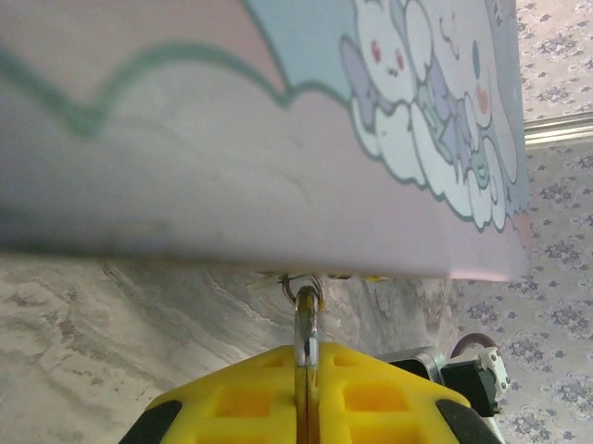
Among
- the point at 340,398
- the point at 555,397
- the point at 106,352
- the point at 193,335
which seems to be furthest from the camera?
the point at 555,397

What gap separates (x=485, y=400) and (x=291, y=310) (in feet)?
0.307

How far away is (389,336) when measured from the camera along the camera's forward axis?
288mm

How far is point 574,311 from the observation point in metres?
0.591

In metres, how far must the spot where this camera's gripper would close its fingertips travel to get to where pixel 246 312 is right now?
0.054

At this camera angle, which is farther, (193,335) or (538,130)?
(538,130)

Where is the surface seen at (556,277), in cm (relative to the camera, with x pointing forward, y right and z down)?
(62.2, 44.2, 9.4)

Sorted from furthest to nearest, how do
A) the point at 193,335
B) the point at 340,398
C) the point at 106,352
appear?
the point at 193,335
the point at 106,352
the point at 340,398

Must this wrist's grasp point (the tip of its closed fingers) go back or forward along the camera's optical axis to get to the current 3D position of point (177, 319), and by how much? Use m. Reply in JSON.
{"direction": "forward", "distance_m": 0.020}

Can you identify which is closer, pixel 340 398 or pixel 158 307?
pixel 340 398

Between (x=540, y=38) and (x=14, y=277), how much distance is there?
2.305 ft

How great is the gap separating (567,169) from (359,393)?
0.795 metres

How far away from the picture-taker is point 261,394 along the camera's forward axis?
6.6cm

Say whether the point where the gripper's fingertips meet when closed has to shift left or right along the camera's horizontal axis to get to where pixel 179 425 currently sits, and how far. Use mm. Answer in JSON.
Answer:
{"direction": "left", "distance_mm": 20}

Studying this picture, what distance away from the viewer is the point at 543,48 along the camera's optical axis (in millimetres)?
564

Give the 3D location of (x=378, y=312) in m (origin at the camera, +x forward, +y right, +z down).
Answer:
(0.270, 0.057, 0.067)

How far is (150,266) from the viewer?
0.346 ft

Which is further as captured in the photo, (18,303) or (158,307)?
(158,307)

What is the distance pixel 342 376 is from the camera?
0.070 metres

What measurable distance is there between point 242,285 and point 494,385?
0.125 metres

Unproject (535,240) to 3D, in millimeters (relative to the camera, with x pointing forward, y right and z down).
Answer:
(660, 429, 34)

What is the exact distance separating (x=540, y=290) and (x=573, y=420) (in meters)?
0.198

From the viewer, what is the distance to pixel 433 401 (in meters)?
0.061

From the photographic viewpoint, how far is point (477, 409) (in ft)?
0.523

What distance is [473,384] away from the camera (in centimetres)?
16.2

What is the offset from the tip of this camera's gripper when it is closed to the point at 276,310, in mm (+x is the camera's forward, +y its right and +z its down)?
(65, -12, 3)
